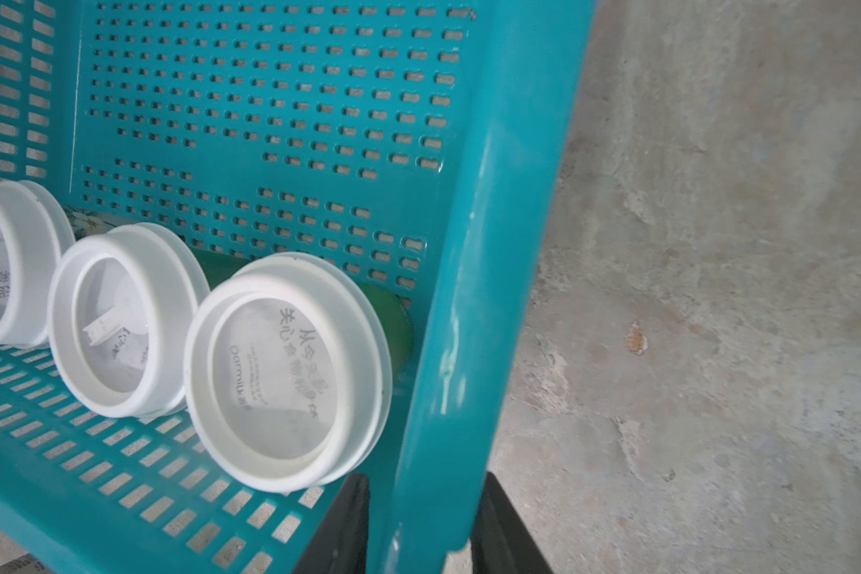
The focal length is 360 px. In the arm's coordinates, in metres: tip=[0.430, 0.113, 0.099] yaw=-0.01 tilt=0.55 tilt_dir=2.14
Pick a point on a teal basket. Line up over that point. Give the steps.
Teal basket: at (327, 103)
Where the gripper would land: (422, 485)
Error right in the image ≈ -0.081 m
Error up in the image ≈ 0.140 m
Image right, in the arm's axes = (cos(yaw), sin(yaw)) = (cos(-0.01), sin(-0.01)) = (1.000, -0.010)
Image up, in the arm's axes = (-sin(yaw), cos(yaw)) = (0.010, 1.000)
Move = error right × image right + error up × image up = -0.081 × (1.000, -0.010) + 0.140 × (0.010, 1.000) = (-0.080, 0.141) m
Goal = tip + move = (0.430, 0.113) + (-0.080, 0.141) = (0.350, 0.254) m
Length of the move = √((-0.080)² + 0.141²) = 0.162 m
Lined up to begin with (within 0.02 m)? 0.162 ≥ 0.02, so no
